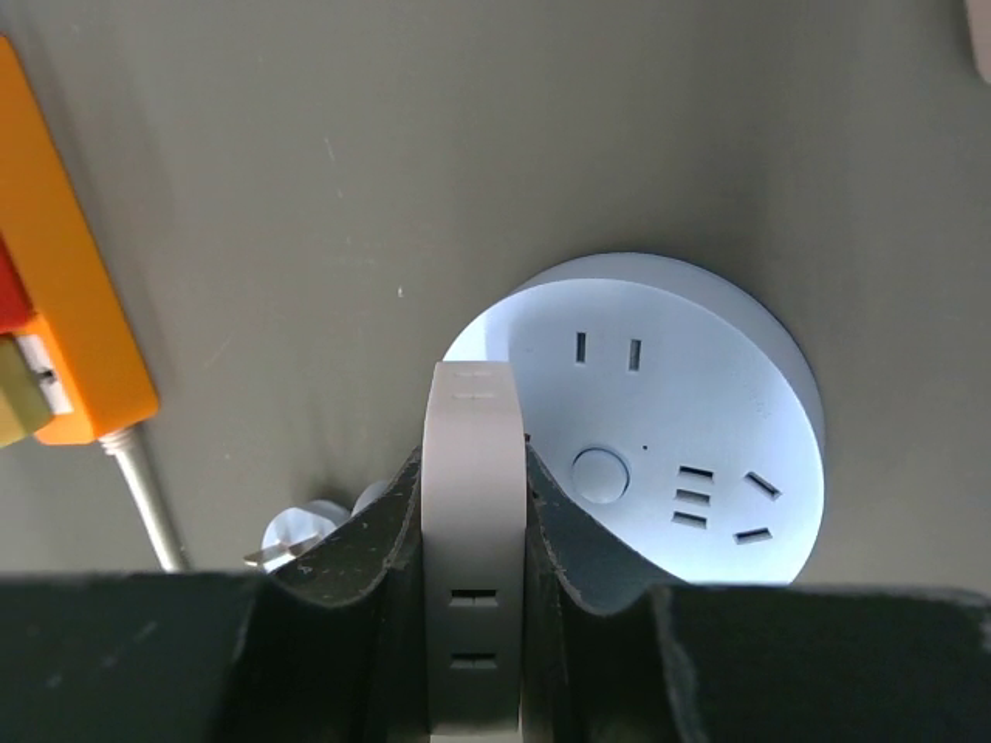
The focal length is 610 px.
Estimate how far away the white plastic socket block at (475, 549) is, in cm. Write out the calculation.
Real size ≈ 1.4 cm
Endpoints: (423, 549), (524, 549)
Size in pixels = 524 − 423 = 101 px
Distance from the camera = focal length × real size ÷ size in pixels = 610 × 1.4 ÷ 101 = 8.5 cm
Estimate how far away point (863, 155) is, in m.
0.126
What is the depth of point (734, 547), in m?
0.139
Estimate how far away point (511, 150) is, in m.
0.157
